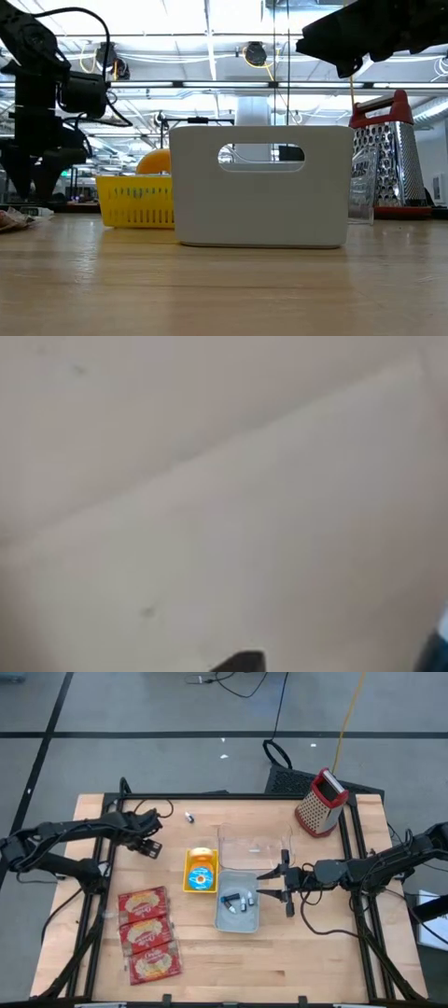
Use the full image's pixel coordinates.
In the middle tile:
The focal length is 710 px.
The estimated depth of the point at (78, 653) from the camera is 17 cm.
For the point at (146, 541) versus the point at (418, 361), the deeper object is the point at (146, 541).
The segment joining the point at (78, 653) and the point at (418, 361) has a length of 10 cm.
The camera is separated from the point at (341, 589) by 14 cm.
